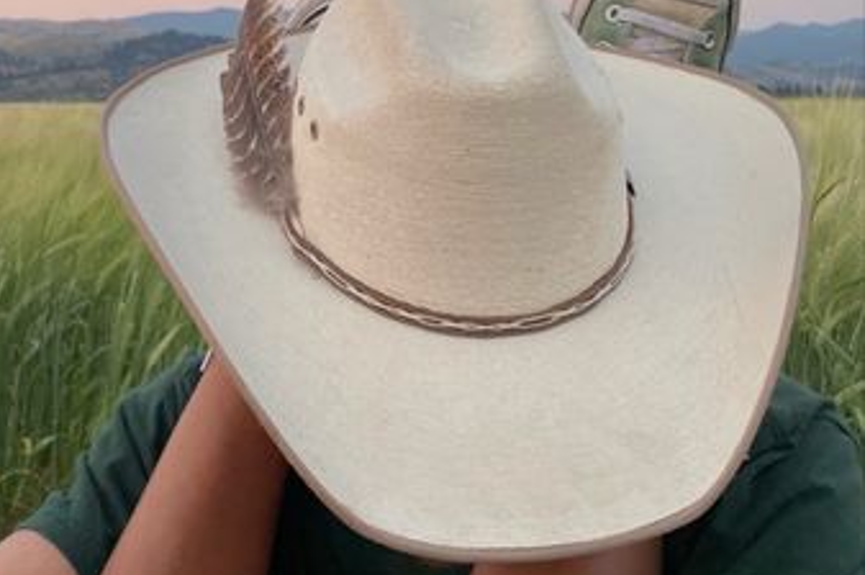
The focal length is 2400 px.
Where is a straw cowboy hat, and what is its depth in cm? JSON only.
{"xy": [471, 255], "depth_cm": 110.9}
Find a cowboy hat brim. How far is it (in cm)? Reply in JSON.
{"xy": [519, 394], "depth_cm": 109.3}
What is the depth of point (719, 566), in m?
1.206
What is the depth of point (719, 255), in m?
1.187
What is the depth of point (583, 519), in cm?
107.3
